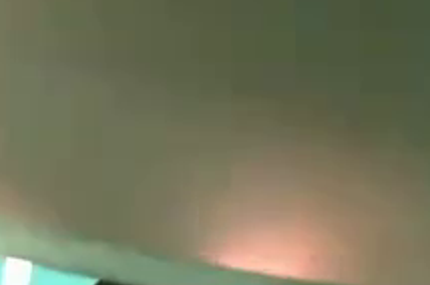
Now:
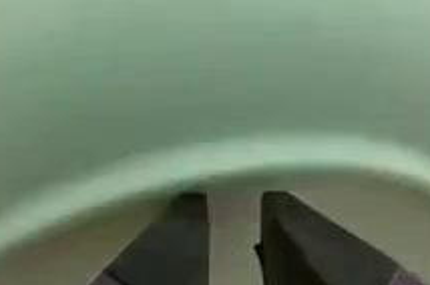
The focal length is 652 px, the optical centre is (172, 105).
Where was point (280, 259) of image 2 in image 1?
on the gripper
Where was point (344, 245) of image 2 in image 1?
on the gripper
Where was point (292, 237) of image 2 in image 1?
on the gripper
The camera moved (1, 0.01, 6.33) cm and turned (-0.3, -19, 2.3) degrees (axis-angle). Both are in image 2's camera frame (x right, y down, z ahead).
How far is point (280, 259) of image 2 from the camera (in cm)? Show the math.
Same point in image 1: it moves with the camera, so can't triangulate
Estimated depth ≈ 8.9 cm
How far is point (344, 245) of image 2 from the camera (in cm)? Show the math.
Same point in image 1: it moves with the camera, so can't triangulate
Estimated depth ≈ 8.3 cm
